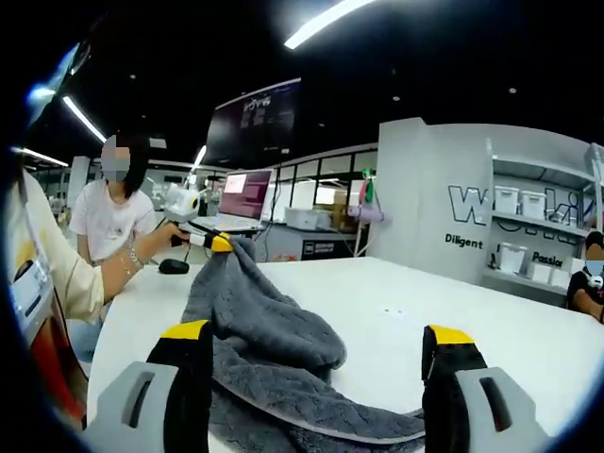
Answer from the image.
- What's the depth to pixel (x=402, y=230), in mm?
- ~2596 mm
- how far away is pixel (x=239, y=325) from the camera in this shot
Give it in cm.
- ~22.2 cm
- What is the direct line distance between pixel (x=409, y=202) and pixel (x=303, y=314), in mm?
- ~2682 mm
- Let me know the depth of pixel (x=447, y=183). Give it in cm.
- ~217.5 cm
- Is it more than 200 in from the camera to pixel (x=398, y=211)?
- no
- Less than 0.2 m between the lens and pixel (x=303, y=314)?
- no
